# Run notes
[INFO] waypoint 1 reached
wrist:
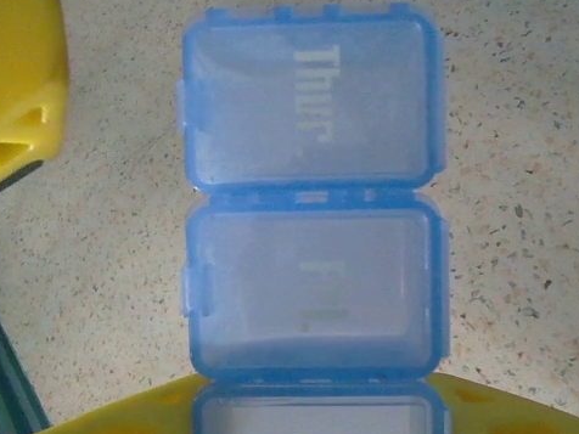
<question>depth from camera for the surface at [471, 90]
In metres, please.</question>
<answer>about 0.202 meters</answer>
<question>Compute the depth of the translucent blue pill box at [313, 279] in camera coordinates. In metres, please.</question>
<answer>about 0.070 meters</answer>
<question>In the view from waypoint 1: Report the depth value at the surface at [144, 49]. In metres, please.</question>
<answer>about 0.365 meters</answer>
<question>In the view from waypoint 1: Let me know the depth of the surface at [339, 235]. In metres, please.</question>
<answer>about 0.070 meters</answer>
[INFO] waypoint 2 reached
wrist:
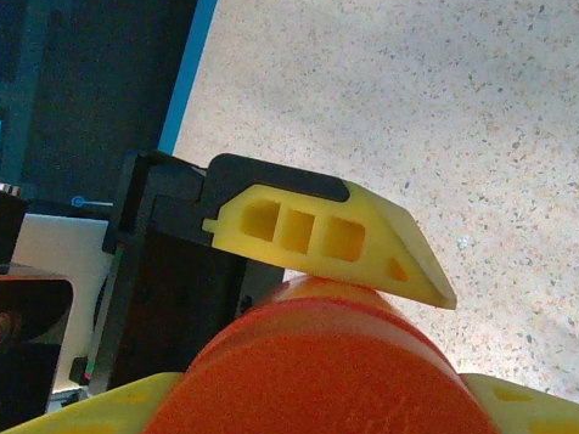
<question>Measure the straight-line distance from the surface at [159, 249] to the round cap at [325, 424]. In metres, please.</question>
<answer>about 0.095 meters</answer>
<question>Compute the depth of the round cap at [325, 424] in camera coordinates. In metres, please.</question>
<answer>about 0.056 meters</answer>
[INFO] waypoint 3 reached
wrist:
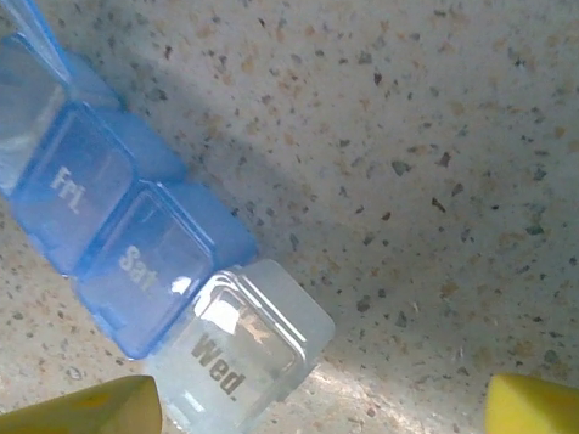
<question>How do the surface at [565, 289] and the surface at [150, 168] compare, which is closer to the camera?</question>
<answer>the surface at [565, 289]</answer>
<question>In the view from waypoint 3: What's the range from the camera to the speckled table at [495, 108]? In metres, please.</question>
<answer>about 0.099 meters</answer>
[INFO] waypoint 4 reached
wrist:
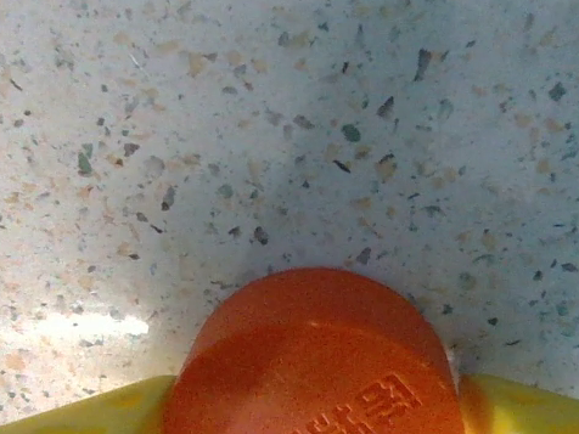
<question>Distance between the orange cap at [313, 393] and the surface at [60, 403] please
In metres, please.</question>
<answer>about 0.062 meters</answer>
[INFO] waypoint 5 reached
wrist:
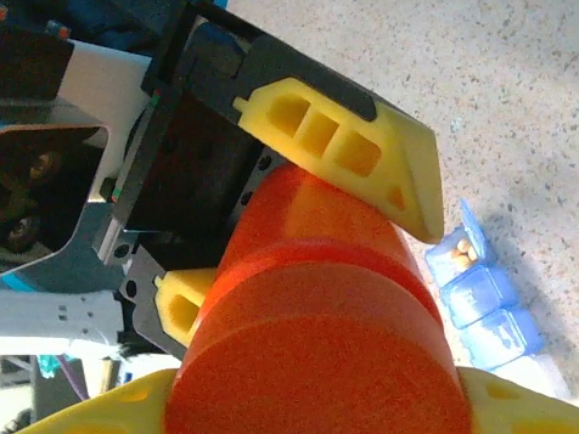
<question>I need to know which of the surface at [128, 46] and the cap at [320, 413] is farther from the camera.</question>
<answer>the surface at [128, 46]</answer>
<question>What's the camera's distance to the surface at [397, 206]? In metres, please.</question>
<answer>about 0.124 meters</answer>
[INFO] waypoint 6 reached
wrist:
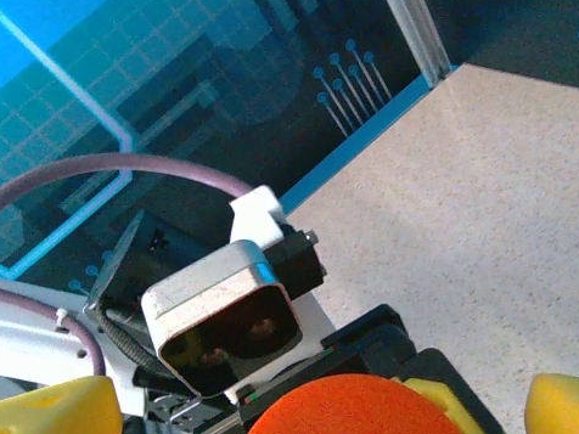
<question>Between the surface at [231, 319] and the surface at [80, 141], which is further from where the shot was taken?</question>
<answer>the surface at [80, 141]</answer>
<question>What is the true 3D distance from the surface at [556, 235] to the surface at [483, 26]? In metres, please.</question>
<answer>about 0.375 meters</answer>
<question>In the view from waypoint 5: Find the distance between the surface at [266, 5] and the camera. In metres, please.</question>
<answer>about 0.566 meters</answer>
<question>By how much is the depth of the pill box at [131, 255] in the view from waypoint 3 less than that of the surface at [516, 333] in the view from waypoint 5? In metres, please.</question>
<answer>0.144 meters</answer>
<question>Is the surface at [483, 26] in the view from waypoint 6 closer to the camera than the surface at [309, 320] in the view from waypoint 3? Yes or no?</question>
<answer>no</answer>
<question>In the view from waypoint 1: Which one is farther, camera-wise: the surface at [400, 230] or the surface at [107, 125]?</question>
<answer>the surface at [107, 125]</answer>
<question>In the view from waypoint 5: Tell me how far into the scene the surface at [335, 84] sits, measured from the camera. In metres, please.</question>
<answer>about 0.124 meters</answer>
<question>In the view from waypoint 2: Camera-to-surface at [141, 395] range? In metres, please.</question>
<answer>about 0.082 meters</answer>
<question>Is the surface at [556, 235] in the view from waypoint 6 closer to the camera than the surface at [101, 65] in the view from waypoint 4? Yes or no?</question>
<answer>no</answer>
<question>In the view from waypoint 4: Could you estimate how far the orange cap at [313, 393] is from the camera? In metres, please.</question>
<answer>about 0.076 meters</answer>
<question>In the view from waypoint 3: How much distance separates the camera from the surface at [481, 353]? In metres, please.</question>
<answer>about 0.105 meters</answer>
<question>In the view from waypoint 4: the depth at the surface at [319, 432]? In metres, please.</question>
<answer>about 0.079 meters</answer>
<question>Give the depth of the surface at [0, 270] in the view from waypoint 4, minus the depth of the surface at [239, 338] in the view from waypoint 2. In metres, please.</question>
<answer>0.033 meters</answer>
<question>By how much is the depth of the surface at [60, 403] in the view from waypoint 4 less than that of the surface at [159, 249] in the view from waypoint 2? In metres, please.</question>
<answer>0.034 meters</answer>
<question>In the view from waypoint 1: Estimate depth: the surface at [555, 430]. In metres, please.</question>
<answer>about 0.068 meters</answer>
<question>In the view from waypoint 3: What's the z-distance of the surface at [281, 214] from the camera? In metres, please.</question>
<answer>about 0.122 meters</answer>
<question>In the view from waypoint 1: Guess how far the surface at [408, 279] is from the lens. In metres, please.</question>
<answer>about 0.069 meters</answer>
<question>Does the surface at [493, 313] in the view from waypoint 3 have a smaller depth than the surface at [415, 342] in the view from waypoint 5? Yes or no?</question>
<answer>no</answer>
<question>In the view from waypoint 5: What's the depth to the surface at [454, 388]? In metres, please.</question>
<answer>about 0.071 meters</answer>
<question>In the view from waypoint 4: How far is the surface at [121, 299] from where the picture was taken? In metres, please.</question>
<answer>about 0.095 meters</answer>
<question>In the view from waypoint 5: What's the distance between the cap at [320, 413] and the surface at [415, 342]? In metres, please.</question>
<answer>about 0.018 meters</answer>
